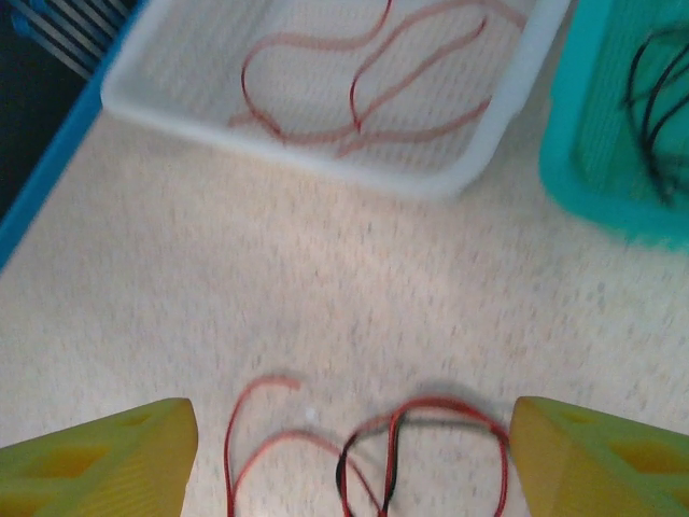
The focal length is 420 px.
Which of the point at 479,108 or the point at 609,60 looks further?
the point at 479,108

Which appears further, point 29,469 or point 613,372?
point 613,372

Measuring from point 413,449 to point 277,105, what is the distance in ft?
1.101

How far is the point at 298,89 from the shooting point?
1.365ft

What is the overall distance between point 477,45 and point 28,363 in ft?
1.793

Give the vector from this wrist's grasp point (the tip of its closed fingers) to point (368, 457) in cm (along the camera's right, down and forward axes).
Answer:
(1.4, 10.0, 19.7)

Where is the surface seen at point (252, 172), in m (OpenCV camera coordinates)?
(-0.092, -0.088, 0.414)

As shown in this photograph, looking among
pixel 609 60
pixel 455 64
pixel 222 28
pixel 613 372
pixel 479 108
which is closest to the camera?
pixel 609 60

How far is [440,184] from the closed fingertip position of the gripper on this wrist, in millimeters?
154

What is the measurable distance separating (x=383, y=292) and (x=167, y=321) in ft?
0.693

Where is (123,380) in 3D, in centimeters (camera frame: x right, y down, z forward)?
(-20.8, 11.0, 39.1)

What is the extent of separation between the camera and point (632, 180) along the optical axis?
0.278m

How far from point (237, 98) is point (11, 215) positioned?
37.6 cm

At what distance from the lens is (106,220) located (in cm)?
47.5

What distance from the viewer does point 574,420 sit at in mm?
77

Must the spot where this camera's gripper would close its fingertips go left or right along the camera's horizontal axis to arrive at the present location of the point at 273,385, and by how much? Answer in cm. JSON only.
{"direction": "left", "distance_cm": 5.8}

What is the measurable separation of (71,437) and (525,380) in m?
0.260

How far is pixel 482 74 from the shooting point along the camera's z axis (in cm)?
34.3

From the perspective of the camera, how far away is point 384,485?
0.280m

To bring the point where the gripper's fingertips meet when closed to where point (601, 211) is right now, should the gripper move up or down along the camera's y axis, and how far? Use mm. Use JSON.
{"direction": "up", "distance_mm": 57}

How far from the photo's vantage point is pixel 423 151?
0.342 metres

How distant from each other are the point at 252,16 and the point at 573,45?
351 millimetres

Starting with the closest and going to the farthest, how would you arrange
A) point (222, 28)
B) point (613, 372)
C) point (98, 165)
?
point (613, 372), point (222, 28), point (98, 165)

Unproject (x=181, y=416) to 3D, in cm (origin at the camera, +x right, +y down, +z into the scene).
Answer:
(-3.4, 3.2, 8.7)

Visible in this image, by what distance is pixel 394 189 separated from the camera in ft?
0.750

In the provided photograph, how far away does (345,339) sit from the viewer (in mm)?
323

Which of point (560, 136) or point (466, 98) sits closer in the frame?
point (560, 136)
